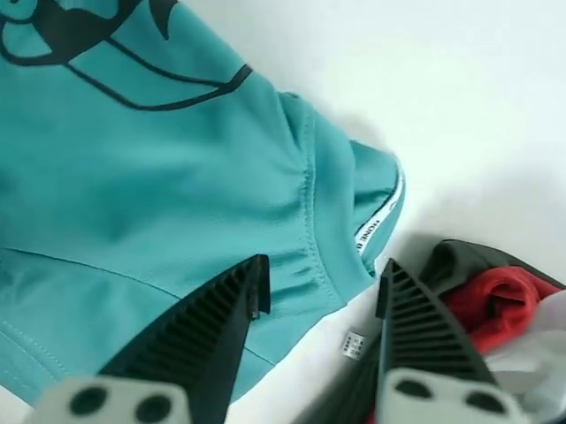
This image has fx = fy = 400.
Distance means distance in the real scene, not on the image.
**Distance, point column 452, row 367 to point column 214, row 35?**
15.3 centimetres

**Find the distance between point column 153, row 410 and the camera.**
Its depth is about 7.0 centimetres.

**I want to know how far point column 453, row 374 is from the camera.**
Estimated at 8.1 centimetres.

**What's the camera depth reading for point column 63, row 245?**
18.1 centimetres from the camera.

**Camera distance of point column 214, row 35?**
It's roughly 17.0 centimetres from the lens.

